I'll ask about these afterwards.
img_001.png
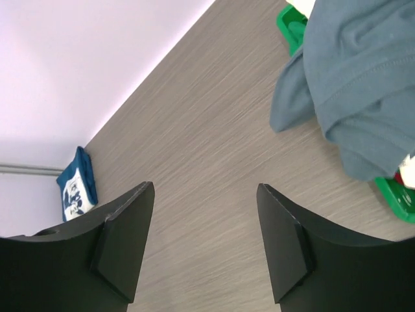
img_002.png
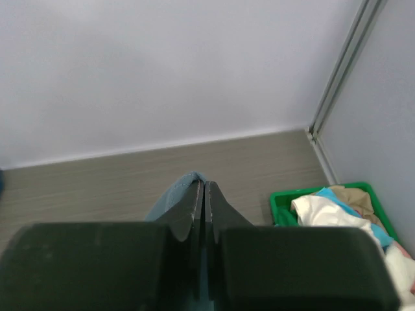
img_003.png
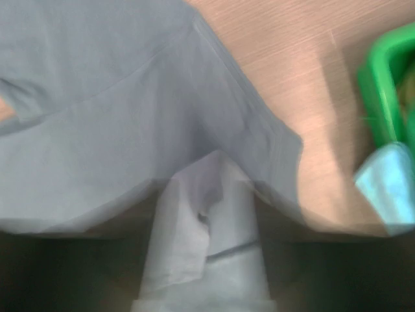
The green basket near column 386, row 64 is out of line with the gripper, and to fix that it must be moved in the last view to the left.
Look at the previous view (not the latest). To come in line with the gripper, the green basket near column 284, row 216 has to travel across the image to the left.
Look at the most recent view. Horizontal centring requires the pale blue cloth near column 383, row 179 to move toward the left.
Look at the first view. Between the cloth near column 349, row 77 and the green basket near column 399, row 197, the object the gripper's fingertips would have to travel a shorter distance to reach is the cloth.
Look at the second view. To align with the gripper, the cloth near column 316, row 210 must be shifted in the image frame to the left.
